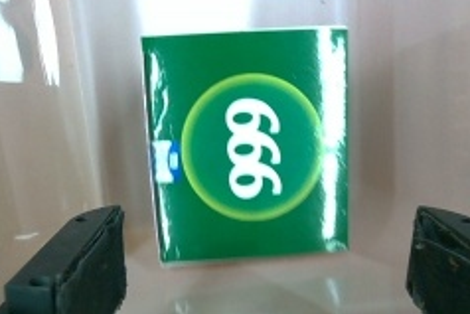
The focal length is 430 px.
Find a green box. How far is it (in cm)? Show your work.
Pixel: (247, 89)
Edge pixels: (244, 33), (257, 256)
Size in pixels = √((257 − 244)² + (256 − 33)²) = 223 px
Real size ≈ 8.1 cm
Depth = focal length × real size / size in pixels = 430 × 8.1 / 223 = 15.6 cm
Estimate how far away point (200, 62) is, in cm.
15.1
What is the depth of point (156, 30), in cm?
22.3
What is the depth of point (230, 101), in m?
0.155
